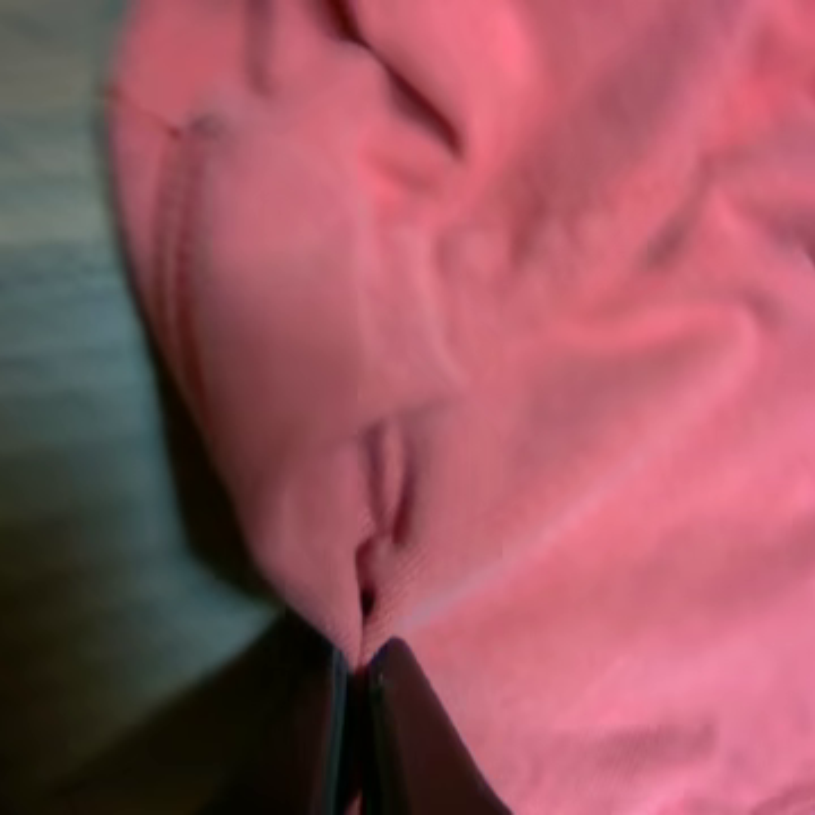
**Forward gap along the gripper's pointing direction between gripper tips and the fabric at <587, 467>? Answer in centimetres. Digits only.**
3.0

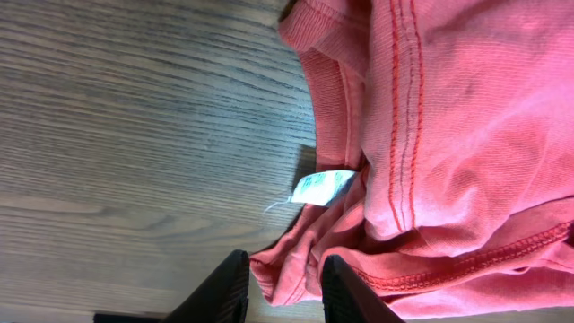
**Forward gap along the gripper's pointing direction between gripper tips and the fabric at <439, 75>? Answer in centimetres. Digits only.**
2.4

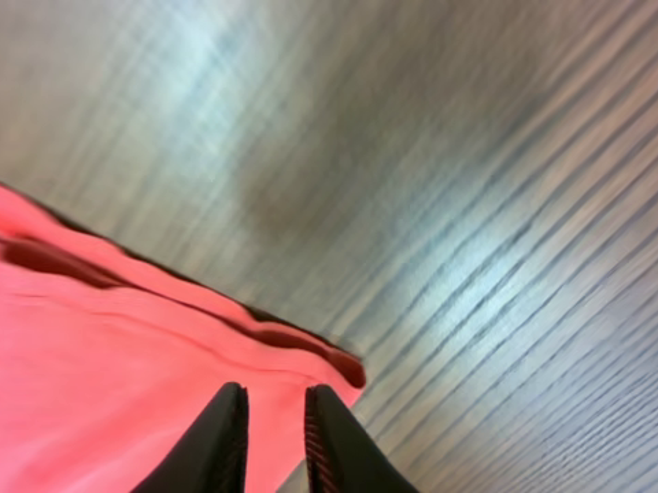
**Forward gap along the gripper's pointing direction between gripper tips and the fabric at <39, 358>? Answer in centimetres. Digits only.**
8.1

